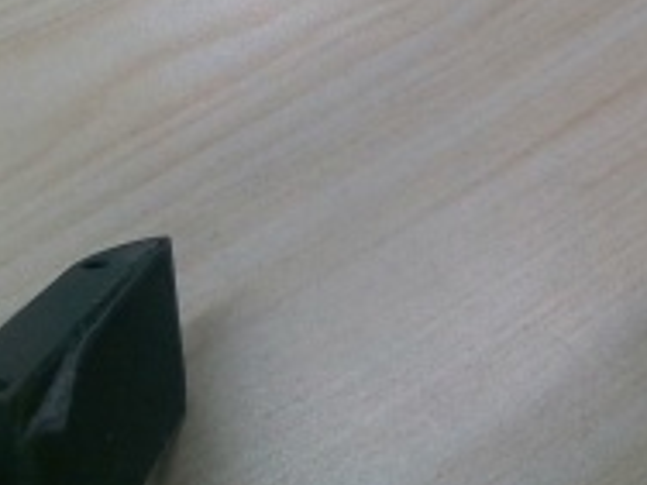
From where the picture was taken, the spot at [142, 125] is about 128 millimetres away.
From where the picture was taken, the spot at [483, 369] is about 103 millimetres away.
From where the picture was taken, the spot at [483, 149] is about 121 millimetres away.
